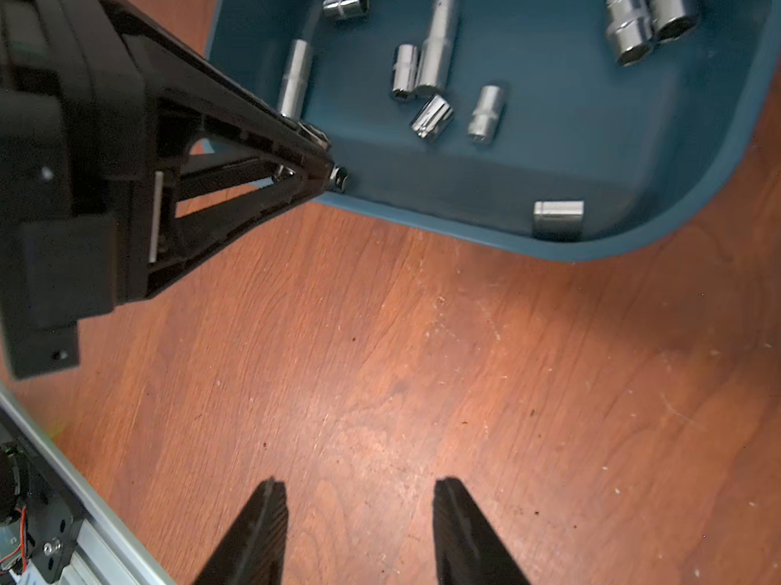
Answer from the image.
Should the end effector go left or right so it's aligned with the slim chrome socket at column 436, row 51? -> I'd say right.
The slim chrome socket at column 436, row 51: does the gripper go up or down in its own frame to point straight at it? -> It's up.
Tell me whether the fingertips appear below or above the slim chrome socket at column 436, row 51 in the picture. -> In the picture, the fingertips are below the slim chrome socket at column 436, row 51.
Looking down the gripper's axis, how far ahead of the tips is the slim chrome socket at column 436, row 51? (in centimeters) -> Around 18.3 cm forward.
